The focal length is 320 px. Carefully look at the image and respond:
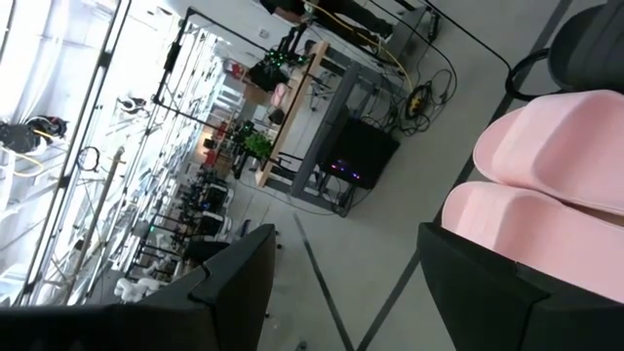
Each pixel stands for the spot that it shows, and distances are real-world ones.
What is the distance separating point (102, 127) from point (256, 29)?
7.150ft

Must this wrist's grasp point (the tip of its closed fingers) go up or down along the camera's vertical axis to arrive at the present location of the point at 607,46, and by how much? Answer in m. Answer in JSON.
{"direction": "up", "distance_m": 0.126}

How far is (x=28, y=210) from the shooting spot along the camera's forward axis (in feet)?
11.51

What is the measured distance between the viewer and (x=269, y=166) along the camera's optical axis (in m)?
2.51

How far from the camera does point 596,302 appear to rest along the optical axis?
0.178 ft

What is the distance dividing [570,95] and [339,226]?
8.655 ft

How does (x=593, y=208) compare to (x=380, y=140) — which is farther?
(x=380, y=140)

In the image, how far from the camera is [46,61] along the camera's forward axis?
3.09 meters

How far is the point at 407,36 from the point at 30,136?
387.9 centimetres

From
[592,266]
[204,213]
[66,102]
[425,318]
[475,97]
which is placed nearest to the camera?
[592,266]

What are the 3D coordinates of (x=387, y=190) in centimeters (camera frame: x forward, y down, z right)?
(239.2, 9.0, 55.3)

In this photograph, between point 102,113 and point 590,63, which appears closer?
point 590,63

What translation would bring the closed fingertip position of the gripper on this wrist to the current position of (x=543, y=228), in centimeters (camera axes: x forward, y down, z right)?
(15.8, 2.4, 18.6)

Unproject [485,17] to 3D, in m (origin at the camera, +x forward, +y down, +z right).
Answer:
(2.082, -1.078, 1.137)

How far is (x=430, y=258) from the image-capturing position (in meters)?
0.10

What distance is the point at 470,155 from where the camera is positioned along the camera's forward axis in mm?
1772

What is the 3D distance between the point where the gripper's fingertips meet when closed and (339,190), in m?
2.87

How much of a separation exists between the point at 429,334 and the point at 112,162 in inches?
155.56

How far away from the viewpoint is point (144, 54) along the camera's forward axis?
357.8 centimetres

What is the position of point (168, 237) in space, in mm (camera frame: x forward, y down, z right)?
(4367, 816, -2034)

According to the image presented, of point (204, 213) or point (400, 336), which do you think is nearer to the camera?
point (400, 336)

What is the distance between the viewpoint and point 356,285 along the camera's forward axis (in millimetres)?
2318

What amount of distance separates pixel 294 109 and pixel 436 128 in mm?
1065

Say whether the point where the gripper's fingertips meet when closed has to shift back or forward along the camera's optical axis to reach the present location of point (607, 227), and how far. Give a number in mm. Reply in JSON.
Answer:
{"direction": "forward", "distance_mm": 122}

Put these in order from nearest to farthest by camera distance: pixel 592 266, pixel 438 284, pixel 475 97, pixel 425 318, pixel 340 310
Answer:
1. pixel 438 284
2. pixel 592 266
3. pixel 425 318
4. pixel 475 97
5. pixel 340 310

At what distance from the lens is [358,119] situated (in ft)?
7.75

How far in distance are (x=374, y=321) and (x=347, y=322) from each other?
31.0cm
